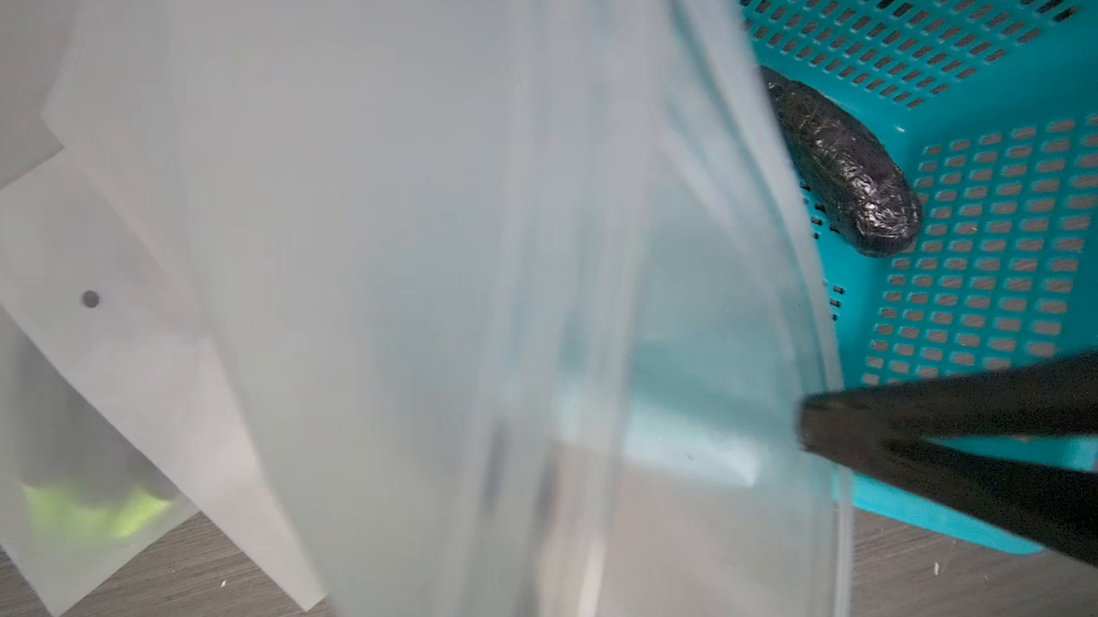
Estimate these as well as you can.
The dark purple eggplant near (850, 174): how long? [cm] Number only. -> 12.3
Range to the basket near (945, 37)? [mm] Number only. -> 241
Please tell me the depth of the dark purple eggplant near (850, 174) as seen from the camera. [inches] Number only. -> 10.2
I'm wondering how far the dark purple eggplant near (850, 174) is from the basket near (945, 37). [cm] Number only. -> 8.0
